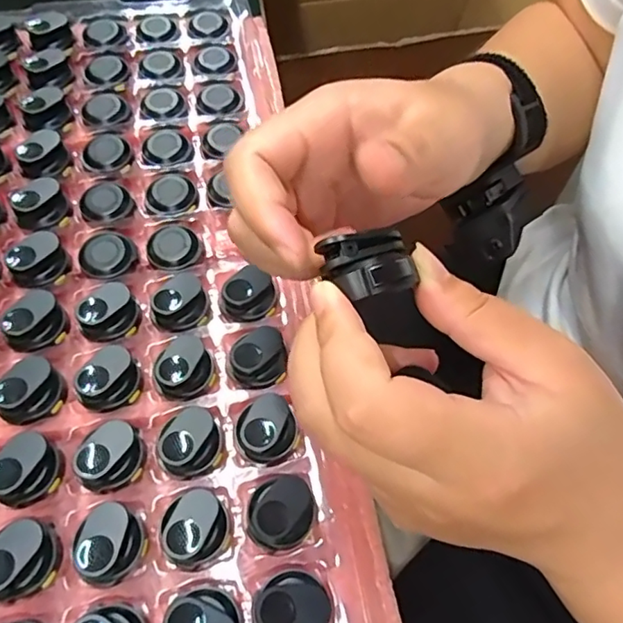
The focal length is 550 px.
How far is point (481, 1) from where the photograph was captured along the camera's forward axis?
0.95m

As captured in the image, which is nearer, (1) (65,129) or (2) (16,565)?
(2) (16,565)

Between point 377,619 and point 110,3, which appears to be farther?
point 110,3

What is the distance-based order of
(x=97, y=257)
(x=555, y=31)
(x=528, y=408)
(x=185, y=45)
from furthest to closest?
1. (x=185, y=45)
2. (x=555, y=31)
3. (x=97, y=257)
4. (x=528, y=408)

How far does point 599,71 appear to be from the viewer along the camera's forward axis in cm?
32.8

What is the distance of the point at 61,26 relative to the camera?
1.232 ft

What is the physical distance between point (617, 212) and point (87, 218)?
276 mm

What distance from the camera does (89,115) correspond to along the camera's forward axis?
1.153 ft

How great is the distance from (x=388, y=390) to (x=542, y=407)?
0.05 meters

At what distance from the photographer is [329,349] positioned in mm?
151

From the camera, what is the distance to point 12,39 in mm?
372

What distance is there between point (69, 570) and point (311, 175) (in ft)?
0.62

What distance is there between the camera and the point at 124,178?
0.33 m

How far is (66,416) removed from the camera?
26.5 centimetres

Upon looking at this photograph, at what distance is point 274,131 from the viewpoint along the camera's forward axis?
187 millimetres

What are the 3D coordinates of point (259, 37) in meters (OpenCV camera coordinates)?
(-0.039, -0.204, 0.407)

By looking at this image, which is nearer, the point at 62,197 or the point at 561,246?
the point at 62,197

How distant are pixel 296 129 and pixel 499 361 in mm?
102

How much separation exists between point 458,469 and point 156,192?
0.25 m

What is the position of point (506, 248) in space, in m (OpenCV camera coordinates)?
(0.105, -0.034, 0.296)

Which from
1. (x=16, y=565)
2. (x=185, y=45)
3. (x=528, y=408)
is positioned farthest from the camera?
(x=185, y=45)

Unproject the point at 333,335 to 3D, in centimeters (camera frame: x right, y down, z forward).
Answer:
(0.6, 0.7, 15.3)
